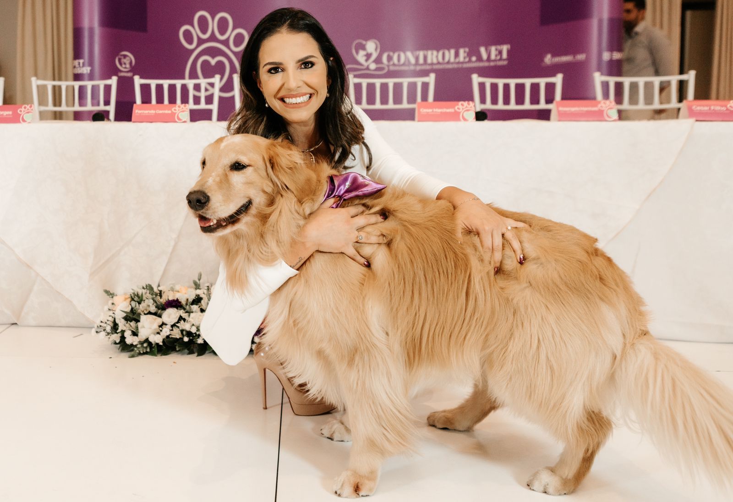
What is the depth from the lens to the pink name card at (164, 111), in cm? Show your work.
Edge pixels: (132, 113), (189, 113)
True span across the line of sight ≈ 30.7 cm
Span in the image = 189 − 132 = 57 px
Focal length ≈ 560 px
Distance from the camera = focal length × true span / span in the image = 560 × 30.7 / 57 = 301.6 cm
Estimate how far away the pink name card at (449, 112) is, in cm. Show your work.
Edge pixels: (415, 111), (475, 110)
True span across the line of sight ≈ 32.7 cm
Span in the image = √((475 − 415)² + (111 − 110)²) = 60 px
Distance from the camera = focal length × true span / span in the image = 560 × 32.7 / 60 = 305.2 cm
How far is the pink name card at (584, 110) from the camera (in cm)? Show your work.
Edge pixels: (550, 111), (617, 110)
True span across the line of sight ≈ 35.5 cm
Span in the image = √((617 − 550)² + (111 − 110)²) = 67 px
Distance from the camera = focal length × true span / span in the image = 560 × 35.5 / 67 = 296.7 cm
